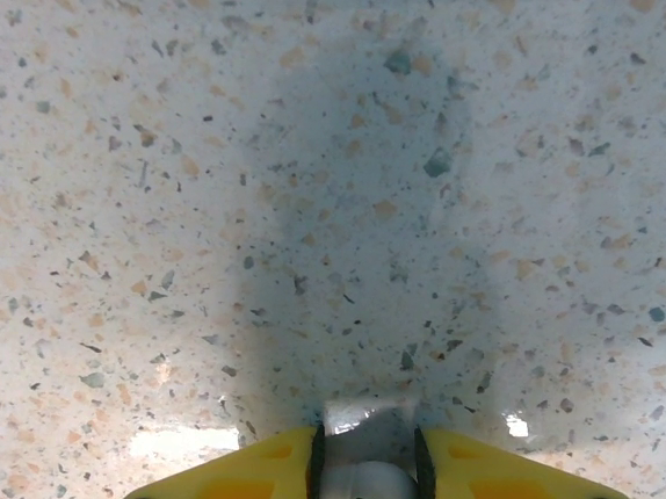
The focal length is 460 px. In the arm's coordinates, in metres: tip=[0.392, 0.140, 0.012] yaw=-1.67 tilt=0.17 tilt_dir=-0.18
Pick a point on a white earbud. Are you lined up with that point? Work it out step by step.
White earbud: at (368, 498)
Where the gripper would land: (370, 451)
Gap right in the picture ≈ 0.000 m
Gap up in the picture ≈ -0.001 m
Picture right, in the arm's axes = (cos(yaw), sin(yaw)) = (cos(-1.67), sin(-1.67)) = (-0.099, -0.995)
Picture up, in the arm's axes = (-sin(yaw), cos(yaw)) = (0.995, -0.099)
Move = gap right · picture right + gap up · picture up = 0.000 · (-0.099, -0.995) + (-0.001) · (0.995, -0.099) = (-0.001, 0.000) m
New position = tip + move = (0.392, 0.140) + (-0.001, 0.000) = (0.391, 0.140) m
Distance to move = √((-0.001)² + 0.000²) = 0.001 m
Lined up (within 0.02 m)? 0.001 < 0.02, so yes
